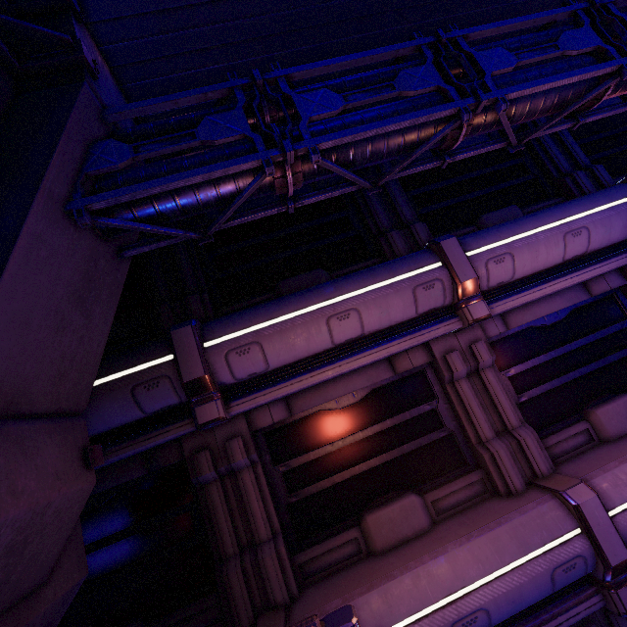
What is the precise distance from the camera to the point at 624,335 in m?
7.09

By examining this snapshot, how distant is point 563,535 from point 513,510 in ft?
2.17

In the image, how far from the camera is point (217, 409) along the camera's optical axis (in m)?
5.04

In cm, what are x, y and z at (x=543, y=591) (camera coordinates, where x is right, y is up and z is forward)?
(335, -406, 458)

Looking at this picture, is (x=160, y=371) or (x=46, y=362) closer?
(x=46, y=362)

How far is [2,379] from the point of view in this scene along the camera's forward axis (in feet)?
8.83

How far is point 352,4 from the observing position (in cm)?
478

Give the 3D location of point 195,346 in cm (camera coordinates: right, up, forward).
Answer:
(-193, -54, 512)

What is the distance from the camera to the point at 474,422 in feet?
19.5

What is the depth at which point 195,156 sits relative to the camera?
370 centimetres

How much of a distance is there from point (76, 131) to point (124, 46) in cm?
209

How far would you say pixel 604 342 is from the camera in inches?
276

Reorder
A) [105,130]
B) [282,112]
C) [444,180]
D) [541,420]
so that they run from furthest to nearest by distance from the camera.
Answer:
[444,180] → [541,420] → [282,112] → [105,130]

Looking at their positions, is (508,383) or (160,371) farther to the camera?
(508,383)

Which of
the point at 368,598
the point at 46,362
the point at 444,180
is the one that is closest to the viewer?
the point at 46,362

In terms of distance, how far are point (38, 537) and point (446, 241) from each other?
685 cm

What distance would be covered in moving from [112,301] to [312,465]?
4445 mm

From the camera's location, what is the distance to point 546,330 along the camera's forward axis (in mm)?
7020

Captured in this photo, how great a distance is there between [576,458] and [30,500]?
320 inches

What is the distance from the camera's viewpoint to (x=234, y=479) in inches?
219

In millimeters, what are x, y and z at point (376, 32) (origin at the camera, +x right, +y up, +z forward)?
(1070, 4753, 5309)

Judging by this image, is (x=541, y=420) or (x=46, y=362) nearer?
(x=46, y=362)

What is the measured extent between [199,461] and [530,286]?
707cm
